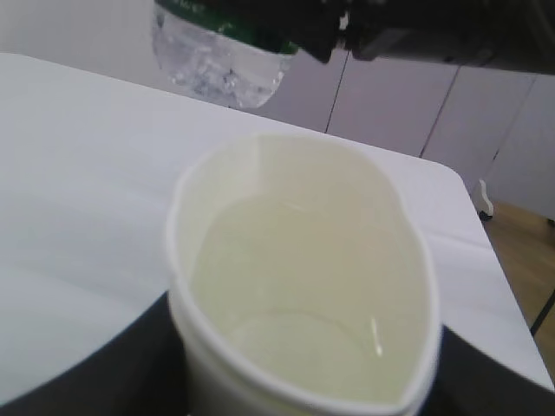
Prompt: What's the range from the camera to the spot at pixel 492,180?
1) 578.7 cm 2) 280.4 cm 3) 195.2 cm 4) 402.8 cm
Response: 3) 195.2 cm

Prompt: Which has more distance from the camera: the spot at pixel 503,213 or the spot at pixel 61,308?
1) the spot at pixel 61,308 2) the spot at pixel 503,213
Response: 2) the spot at pixel 503,213

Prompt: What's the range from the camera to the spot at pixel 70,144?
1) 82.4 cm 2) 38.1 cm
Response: 2) 38.1 cm

